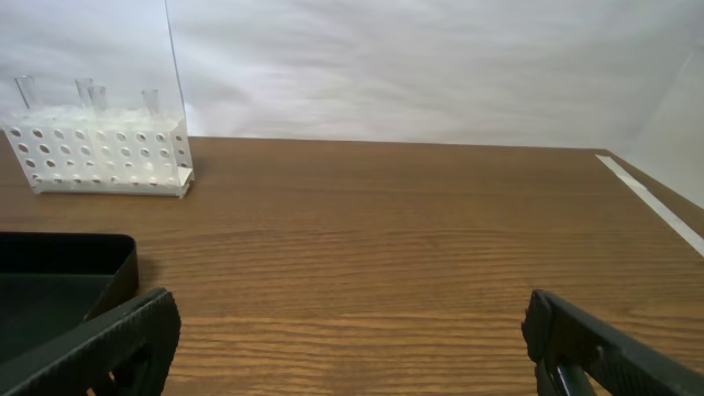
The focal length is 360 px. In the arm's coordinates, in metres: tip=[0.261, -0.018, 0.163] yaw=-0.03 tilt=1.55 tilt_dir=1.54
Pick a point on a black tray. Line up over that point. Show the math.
Black tray: pixel (69, 276)
Where the gripper would land: below the image
Gap right in the image ≈ -0.253 m
Gap up in the image ≈ 0.175 m
Image right, in the arm's axes = (cos(yaw), sin(yaw)) = (cos(-0.03), sin(-0.03)) = (1.000, -0.030)
Image up, in the arm's axes = (-sin(yaw), cos(yaw)) = (0.030, 1.000)
Move = gap right · image right + gap up · image up = -0.253 · (1.000, -0.030) + 0.175 · (0.030, 1.000) = (-0.248, 0.183) m
Goal = tip + move = (0.261, -0.018) + (-0.248, 0.183) = (0.013, 0.165) m
Length of the move = √((-0.248)² + 0.183²) = 0.308 m
Lined up before the move (within 0.02 m)? 0.308 ≥ 0.02, so no
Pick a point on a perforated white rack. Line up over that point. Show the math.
Perforated white rack: pixel (116, 152)
Where the gripper would land: below the image
Gap right in the image ≈ -0.279 m
Gap up in the image ≈ 0.320 m
Image right, in the arm's axes = (cos(yaw), sin(yaw)) = (cos(-0.03), sin(-0.03)) = (1.000, -0.030)
Image up, in the arm's axes = (-sin(yaw), cos(yaw)) = (0.030, 1.000)
Move = gap right · image right + gap up · image up = -0.279 · (1.000, -0.030) + 0.320 · (0.030, 1.000) = (-0.269, 0.328) m
Goal = tip + move = (0.261, -0.018) + (-0.269, 0.328) = (-0.008, 0.310) m
Length of the move = √((-0.269)² + 0.328²) = 0.424 m
Lined up before the move (within 0.02 m)? 0.424 ≥ 0.02, so no
